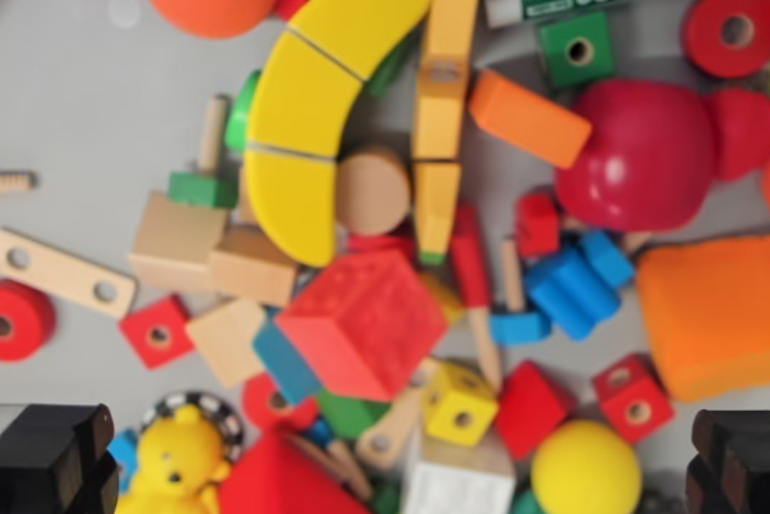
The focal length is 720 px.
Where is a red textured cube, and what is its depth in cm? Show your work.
Location: (534, 402)
Edges: (500, 434), (552, 381)
Span in pixels = √((552 − 500)² + (434 − 381)²) = 74 px
Real span ≈ 4.5 cm
Depth = focal length × real span ÷ span in pixels = 720 × 4.5 ÷ 74 = 43.8 cm
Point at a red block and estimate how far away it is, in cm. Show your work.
Location: (364, 320)
Edges: (313, 369), (421, 283)
Span in pixels = √((421 − 313)² + (369 − 283)²) = 138 px
Real span ≈ 7.2 cm
Depth = focal length × real span ÷ span in pixels = 720 × 7.2 ÷ 138 = 37.6 cm
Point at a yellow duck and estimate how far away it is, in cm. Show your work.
Location: (168, 507)
Edges: (138, 471), (215, 497)
Span in pixels = √((215 − 138)² + (497 − 471)²) = 81 px
Real span ≈ 4.9 cm
Depth = focal length × real span ÷ span in pixels = 720 × 4.9 ÷ 81 = 43.6 cm
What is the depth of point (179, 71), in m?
0.39
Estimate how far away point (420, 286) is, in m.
0.37
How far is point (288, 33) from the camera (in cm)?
31.1
